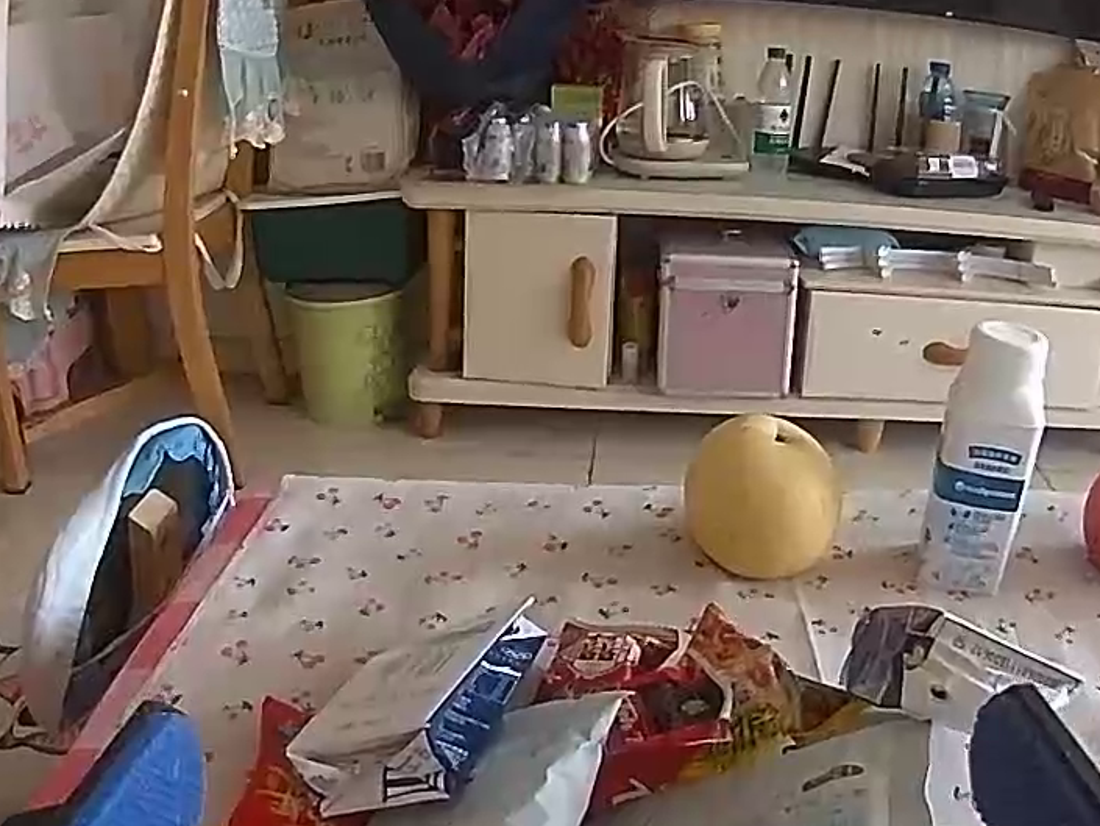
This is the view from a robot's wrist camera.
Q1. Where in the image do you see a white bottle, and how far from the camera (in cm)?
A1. [983, 459], 43.5 cm

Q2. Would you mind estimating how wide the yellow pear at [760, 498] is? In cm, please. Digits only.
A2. 7.9

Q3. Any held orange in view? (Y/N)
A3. N.

